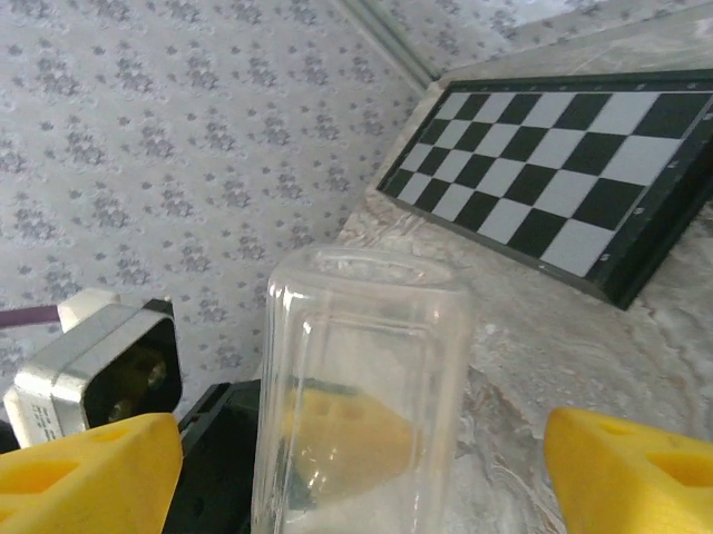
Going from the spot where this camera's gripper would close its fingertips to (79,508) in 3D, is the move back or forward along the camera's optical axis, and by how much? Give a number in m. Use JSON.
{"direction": "back", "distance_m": 0.031}

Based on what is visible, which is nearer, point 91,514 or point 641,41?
point 91,514

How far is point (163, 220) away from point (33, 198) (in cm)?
15.1

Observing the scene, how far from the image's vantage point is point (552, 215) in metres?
0.355

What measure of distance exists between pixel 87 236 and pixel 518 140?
0.546m

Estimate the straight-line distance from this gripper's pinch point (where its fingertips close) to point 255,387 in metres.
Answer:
0.112

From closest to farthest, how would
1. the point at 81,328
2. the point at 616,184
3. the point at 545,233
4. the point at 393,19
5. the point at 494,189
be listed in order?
the point at 81,328, the point at 616,184, the point at 545,233, the point at 494,189, the point at 393,19

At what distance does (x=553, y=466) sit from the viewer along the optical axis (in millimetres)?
91

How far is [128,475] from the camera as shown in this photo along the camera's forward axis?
75 millimetres

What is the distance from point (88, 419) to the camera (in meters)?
0.117

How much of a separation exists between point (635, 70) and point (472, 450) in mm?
387

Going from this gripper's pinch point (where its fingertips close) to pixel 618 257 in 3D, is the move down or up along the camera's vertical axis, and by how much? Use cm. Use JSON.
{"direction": "up", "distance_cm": 4.2}

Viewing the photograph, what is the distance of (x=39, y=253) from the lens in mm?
552

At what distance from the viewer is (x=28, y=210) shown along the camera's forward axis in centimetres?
53.8

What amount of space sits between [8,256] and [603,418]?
665 mm

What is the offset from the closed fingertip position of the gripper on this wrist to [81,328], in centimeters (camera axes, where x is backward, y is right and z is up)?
(-4.0, -8.6, 1.7)

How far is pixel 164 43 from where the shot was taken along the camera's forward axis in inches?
22.52

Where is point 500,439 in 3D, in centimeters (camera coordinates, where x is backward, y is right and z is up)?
(-33.8, 11.1, -13.5)

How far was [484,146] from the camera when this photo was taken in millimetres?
466

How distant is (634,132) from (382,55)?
498 mm

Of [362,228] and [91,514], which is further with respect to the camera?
[362,228]

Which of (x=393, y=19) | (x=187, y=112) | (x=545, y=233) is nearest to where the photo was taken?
(x=545, y=233)

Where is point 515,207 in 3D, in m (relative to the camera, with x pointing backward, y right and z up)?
(-0.389, 0.141, 0.054)

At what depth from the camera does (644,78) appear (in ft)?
1.154

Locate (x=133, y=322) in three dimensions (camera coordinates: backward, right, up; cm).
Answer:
(-14.0, -7.3, -1.8)

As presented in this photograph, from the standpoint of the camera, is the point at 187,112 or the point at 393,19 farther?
the point at 393,19

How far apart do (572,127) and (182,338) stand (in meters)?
0.588
